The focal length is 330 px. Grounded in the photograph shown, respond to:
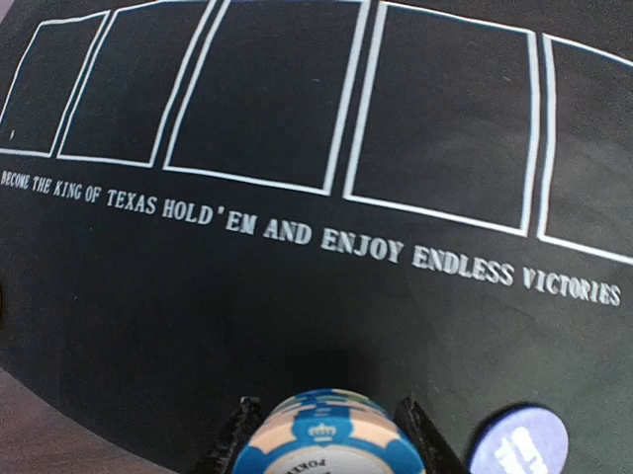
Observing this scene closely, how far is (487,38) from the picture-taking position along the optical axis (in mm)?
114

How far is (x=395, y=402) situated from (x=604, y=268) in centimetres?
10.4

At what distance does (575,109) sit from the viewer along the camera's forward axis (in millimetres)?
106

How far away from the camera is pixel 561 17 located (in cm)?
10.6

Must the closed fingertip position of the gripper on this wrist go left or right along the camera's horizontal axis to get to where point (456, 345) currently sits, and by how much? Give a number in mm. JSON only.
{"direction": "right", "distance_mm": 47}

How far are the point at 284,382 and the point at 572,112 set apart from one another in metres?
0.161

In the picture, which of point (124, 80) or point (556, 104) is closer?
point (556, 104)

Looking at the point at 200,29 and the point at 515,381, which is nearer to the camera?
the point at 515,381

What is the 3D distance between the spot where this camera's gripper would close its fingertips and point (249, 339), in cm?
4.3

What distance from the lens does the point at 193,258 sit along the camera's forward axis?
0.123 metres

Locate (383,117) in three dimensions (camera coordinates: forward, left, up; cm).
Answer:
(11.9, -2.2, 4.9)

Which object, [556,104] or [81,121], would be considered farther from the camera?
[81,121]

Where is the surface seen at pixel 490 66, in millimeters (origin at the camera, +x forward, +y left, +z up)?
(114, -68, 75)

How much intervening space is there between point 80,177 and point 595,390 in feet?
0.844

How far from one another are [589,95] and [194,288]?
0.188 metres

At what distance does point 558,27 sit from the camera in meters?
0.107

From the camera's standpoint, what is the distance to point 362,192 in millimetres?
119

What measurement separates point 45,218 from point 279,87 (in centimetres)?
13.6

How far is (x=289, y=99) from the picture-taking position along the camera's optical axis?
0.123 meters

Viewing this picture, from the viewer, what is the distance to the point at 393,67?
0.119 m

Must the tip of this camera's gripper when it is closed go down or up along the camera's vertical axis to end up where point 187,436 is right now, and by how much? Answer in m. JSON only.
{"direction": "down", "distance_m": 0.029}

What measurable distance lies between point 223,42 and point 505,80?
4.91 inches

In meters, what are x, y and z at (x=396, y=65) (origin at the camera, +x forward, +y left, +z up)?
(0.119, -0.028, 0.073)

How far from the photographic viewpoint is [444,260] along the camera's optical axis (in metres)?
0.114

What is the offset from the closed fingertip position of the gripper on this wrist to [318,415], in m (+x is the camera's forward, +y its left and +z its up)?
(-0.034, 0.002, 0.020)
